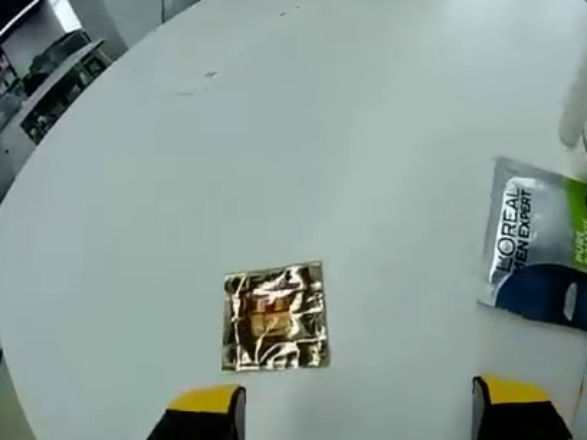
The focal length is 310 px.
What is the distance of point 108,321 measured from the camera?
208 mm

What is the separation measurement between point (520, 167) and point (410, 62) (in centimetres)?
16.9

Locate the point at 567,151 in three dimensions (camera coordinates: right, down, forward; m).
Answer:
(0.222, -0.064, 0.171)

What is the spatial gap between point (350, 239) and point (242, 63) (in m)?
0.303

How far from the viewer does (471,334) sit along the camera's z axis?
133 mm

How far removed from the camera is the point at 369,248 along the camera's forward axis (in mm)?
179

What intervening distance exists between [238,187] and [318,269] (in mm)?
98

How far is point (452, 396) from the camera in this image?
0.120 m

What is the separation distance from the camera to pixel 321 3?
0.448 m

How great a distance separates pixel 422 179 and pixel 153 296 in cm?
21.2

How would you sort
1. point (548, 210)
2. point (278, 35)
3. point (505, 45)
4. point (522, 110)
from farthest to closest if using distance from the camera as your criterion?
point (278, 35)
point (505, 45)
point (522, 110)
point (548, 210)

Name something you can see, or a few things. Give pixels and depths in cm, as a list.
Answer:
- gold foil sachet (276, 318): 17.1 cm
- white table (311, 115): 26.1 cm

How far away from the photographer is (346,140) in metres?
0.232

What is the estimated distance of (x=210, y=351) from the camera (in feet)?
0.562

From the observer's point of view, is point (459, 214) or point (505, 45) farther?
point (505, 45)

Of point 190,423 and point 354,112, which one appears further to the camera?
point 354,112

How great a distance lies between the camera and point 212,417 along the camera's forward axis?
0.257 feet

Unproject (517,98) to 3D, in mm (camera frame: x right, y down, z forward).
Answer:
(205, -123, 214)
